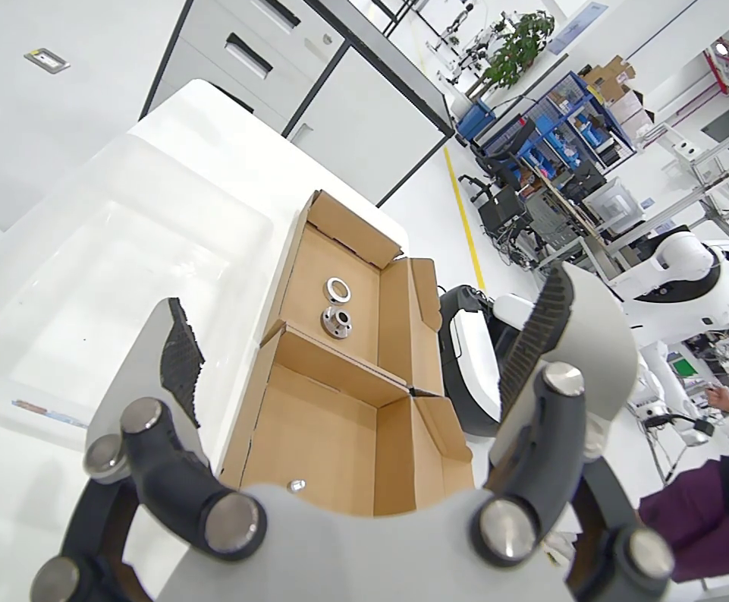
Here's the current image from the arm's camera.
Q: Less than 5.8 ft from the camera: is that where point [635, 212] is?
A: no
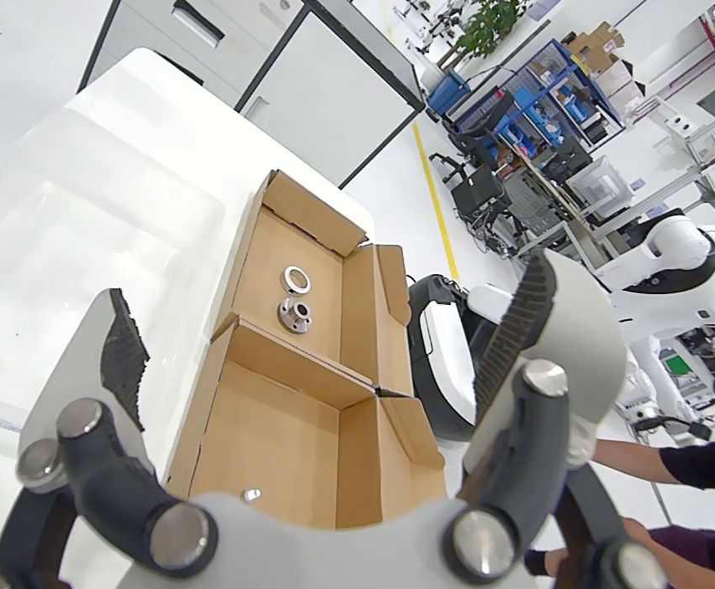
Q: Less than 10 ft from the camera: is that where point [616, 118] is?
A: no
